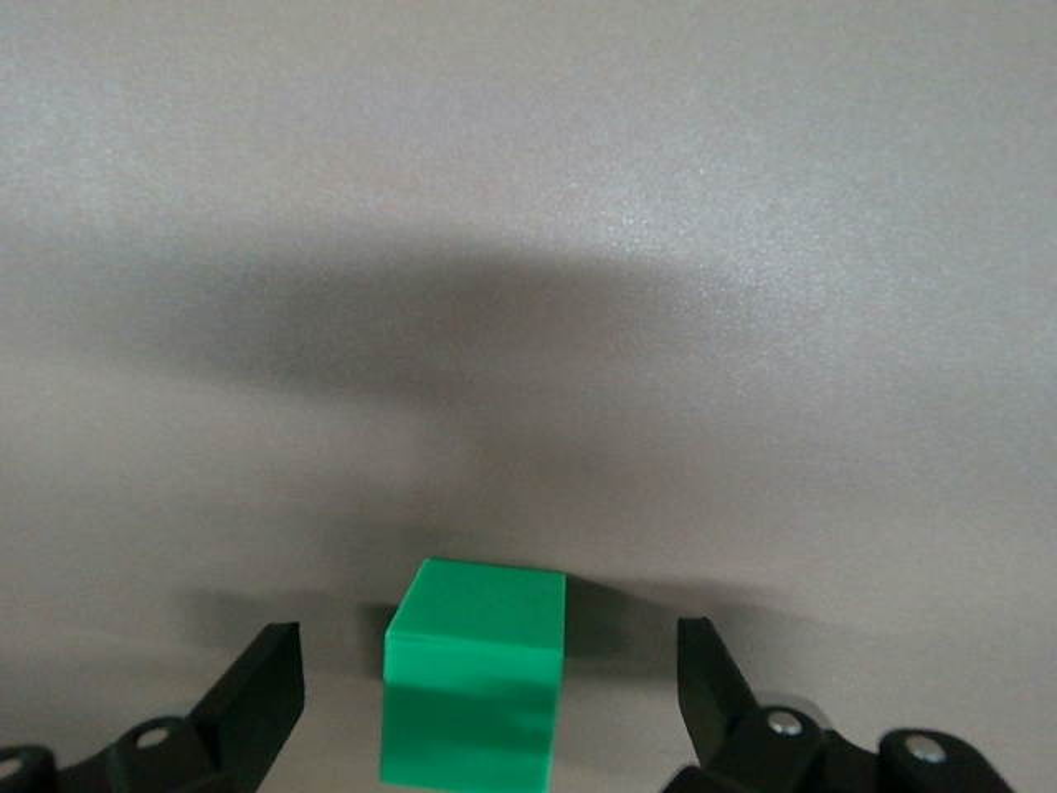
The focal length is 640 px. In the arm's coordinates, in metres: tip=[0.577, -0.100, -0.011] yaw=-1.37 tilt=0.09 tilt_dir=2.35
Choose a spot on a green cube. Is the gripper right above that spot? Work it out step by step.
Green cube: at (474, 691)
Spot straight below the gripper: (490, 631)
Offset right in the picture ≈ 0.003 m
Offset up in the picture ≈ 0.010 m (measured parallel to the ground, though from here the point appears below the landing spot)
Picture right, in the arm's axes = (cos(yaw), sin(yaw)) = (cos(-1.37), sin(-1.37)) = (0.199, -0.980)
Picture up, in the arm's axes = (-sin(yaw), cos(yaw)) = (0.980, 0.199)
Move = offset right × picture right + offset up × picture up = 0.003 × (0.199, -0.980) + 0.010 × (0.980, 0.199) = (0.010, -0.001) m
New position = tip + move = (0.577, -0.100) + (0.010, -0.001) = (0.587, -0.101) m
Distance to move = √(0.010² + (-0.001)²) = 0.010 m
Lined up (within 0.02 m)? 0.010 < 0.02, so yes
